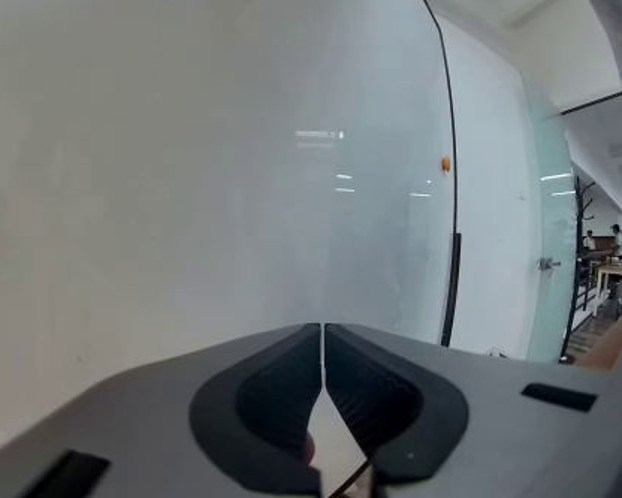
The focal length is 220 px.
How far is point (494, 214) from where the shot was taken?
938 millimetres

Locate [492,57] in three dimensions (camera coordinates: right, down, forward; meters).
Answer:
(1.308, -1.341, 0.961)

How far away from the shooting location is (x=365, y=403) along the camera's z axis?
0.08 m

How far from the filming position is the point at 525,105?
1.04m

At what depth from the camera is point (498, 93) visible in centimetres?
95.4

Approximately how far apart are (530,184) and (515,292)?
710mm

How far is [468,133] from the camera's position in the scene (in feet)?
2.84

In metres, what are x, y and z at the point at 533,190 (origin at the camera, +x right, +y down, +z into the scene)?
(1.453, -0.330, 1.049)

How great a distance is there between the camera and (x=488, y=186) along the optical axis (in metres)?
0.92

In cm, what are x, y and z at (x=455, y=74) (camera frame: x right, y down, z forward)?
(77.7, -92.7, 84.6)

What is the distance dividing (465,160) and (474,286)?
59.7 centimetres

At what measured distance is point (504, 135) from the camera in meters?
0.96

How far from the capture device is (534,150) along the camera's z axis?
1053mm

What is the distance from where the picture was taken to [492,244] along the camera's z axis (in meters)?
0.94
